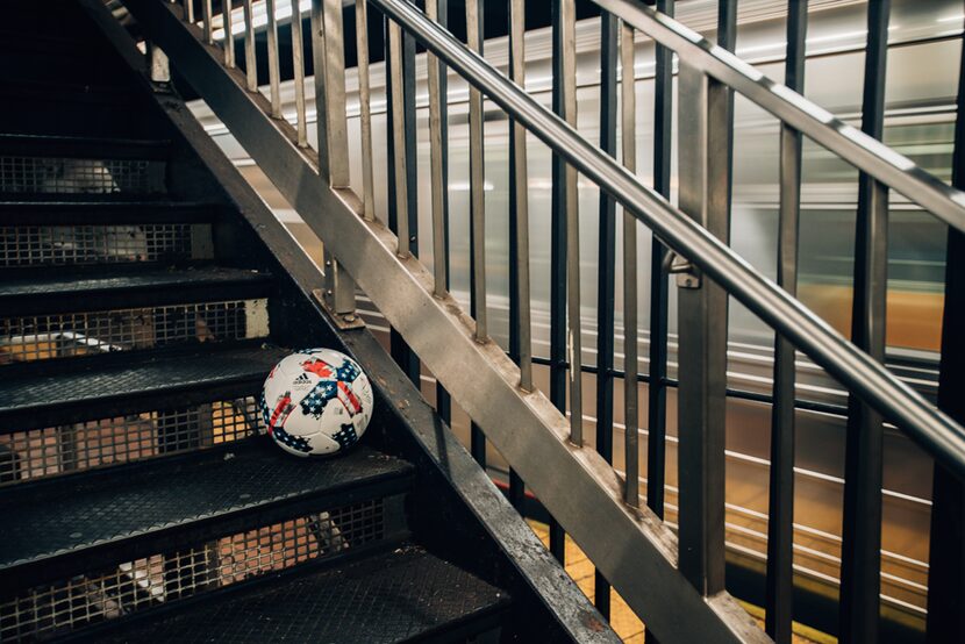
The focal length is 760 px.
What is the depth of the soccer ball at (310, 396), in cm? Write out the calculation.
Edges: (260, 402), (374, 402)
Actual span ≈ 29.1 cm
Span in the image = 374 - 260 = 114 px
Distance = focal length · actual span / span in the image = 760 · 29.1 / 114 = 194.0 cm
